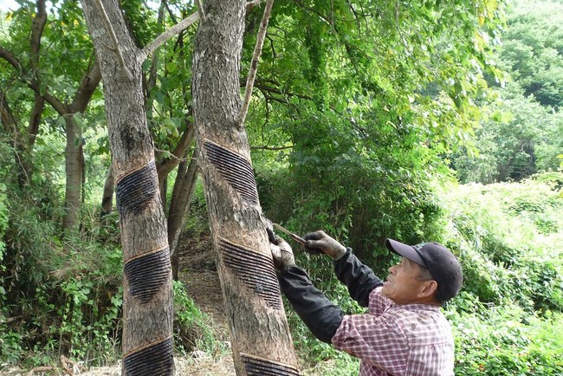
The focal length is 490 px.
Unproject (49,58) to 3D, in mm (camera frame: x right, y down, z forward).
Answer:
(-2800, -1565, 5910)

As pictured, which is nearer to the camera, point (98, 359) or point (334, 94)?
point (98, 359)

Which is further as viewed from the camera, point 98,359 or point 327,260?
point 327,260

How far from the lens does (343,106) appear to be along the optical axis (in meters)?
6.91

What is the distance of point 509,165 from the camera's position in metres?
28.7

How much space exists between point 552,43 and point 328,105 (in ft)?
120

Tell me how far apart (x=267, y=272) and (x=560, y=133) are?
26.5 meters

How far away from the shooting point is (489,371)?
4.21m

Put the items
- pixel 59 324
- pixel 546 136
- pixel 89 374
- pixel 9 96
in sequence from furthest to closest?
pixel 546 136
pixel 9 96
pixel 59 324
pixel 89 374

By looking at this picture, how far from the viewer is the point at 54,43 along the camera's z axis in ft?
20.7

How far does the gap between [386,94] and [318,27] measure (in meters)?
1.28

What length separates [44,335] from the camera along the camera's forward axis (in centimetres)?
486

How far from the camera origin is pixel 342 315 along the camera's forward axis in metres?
1.79

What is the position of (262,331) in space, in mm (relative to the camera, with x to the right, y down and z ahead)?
(-66, 511, 1744)

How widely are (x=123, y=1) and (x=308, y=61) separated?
259 cm

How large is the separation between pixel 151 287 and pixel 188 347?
302cm

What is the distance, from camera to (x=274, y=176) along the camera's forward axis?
8.63 m

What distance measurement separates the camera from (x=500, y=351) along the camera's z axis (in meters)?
4.51

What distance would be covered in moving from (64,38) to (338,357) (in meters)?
4.71

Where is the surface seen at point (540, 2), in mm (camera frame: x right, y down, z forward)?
(23246, -16704, 43969)

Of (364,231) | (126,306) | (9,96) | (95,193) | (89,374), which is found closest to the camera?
(126,306)

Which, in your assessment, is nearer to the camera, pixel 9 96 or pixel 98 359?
pixel 98 359

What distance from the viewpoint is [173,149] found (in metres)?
6.30
